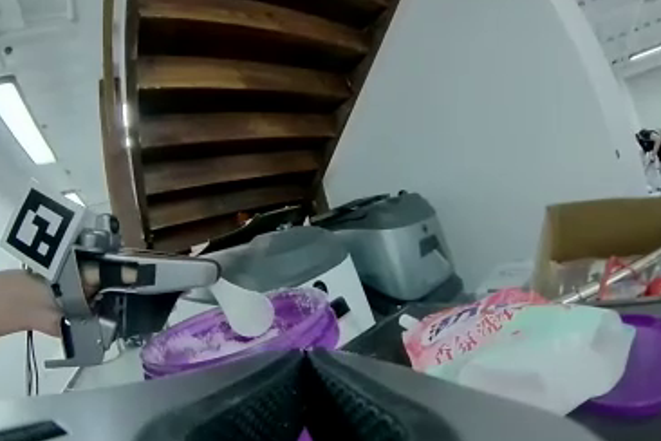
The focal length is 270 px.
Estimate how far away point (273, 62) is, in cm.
126.9
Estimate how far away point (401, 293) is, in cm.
102.0
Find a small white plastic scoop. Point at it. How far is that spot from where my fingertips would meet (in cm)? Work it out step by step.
Where the fingertips would meet: pixel (298, 344), depth ≈ 10.7 cm
Small white plastic scoop: pixel (237, 308), depth ≈ 26.2 cm
Forward = object depth - fingertip depth = 26.2 - 10.7 = 15.5 cm
Right of the fingertips ≈ -7.2 cm
Down from the fingertips ≈ 4.0 cm
Total distance = sqrt(forward^2 + right^2 + down^2) = sqrt(15.5^2 + (-7.2)^2 + 4.0^2) = 17.6 cm
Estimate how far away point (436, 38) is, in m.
1.116
